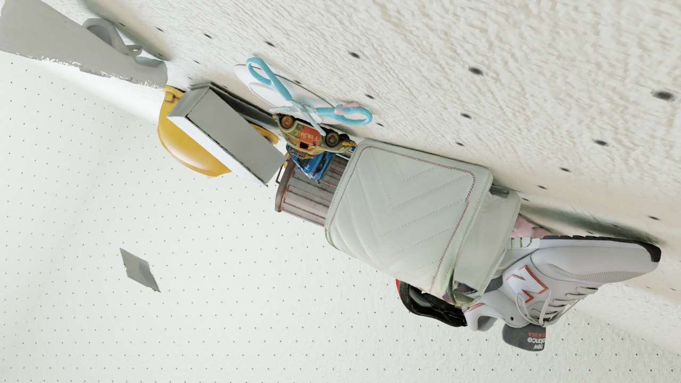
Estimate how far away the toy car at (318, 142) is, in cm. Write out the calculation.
Opposite edges: (273, 116), (356, 144)
Physical span across the view ≈ 11.1 cm
Span in the image = sqrt((356 - 273)^2 + (144 - 116)^2) = 88 px
Focal length ≈ 490 px
Depth = focal length * physical span / span in the image = 490 * 11.1 / 88 = 61.8 cm
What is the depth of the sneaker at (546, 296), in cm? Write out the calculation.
Opposite edges: (467, 326), (660, 251)
Physical span across the view ≈ 23.1 cm
Span in the image = sqrt((660 - 467)^2 + (326 - 251)^2) = 207 px
Depth = focal length * physical span / span in the image = 490 * 23.1 / 207 = 54.7 cm
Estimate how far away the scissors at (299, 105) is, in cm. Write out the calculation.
Opposite edges: (245, 65), (369, 123)
Physical span across the view ≈ 13.5 cm
Span in the image = sqrt((369 - 245)^2 + (123 - 65)^2) = 137 px
Depth = focal length * physical span / span in the image = 490 * 13.5 / 137 = 48.3 cm
